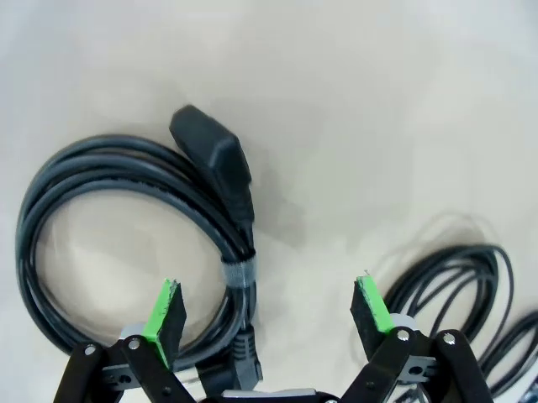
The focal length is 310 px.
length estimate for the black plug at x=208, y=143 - 2.0 in
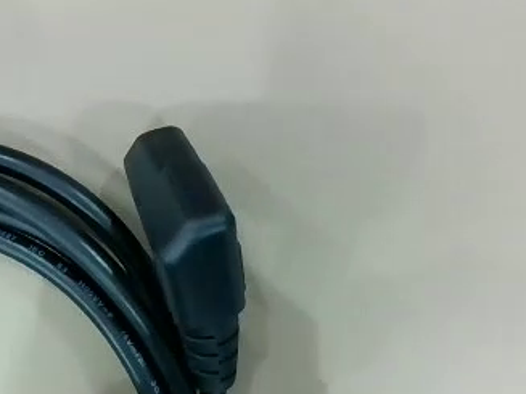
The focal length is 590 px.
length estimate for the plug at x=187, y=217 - 2.3 in
